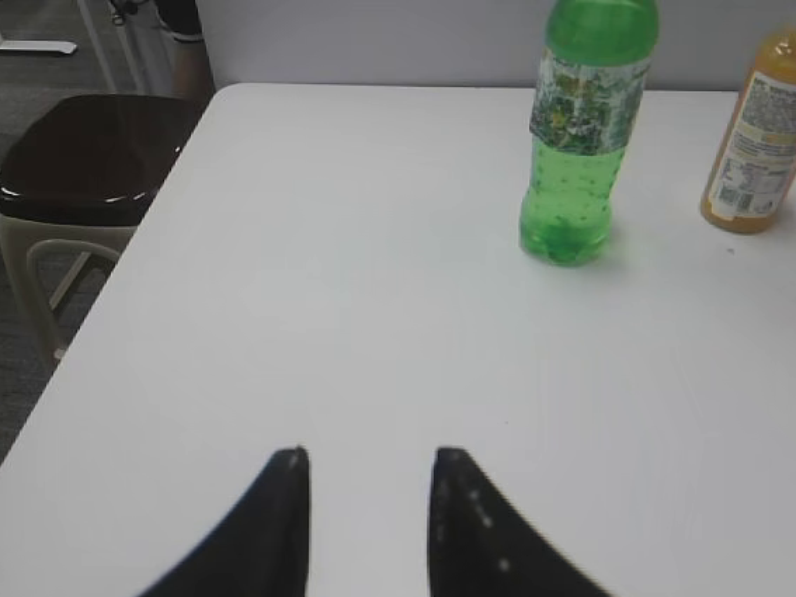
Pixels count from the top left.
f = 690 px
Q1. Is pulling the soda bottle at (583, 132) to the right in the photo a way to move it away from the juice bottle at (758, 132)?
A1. no

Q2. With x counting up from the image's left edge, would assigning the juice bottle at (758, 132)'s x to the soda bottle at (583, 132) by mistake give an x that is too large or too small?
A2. too large

